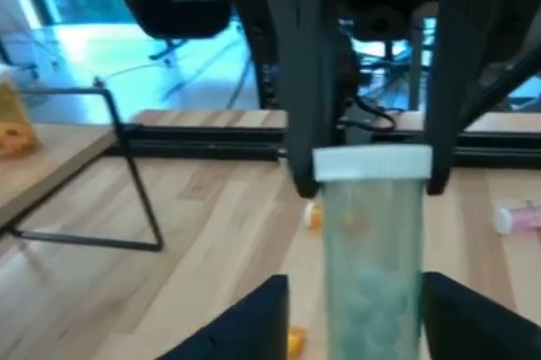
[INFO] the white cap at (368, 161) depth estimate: 9 cm
